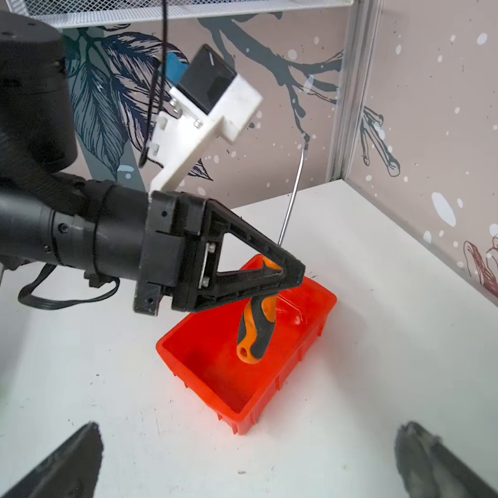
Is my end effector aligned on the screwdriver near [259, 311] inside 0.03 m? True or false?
False
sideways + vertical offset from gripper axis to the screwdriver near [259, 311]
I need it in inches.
Right 0.4 in and down 1.9 in
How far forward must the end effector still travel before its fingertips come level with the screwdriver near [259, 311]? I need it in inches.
About 5.2 in
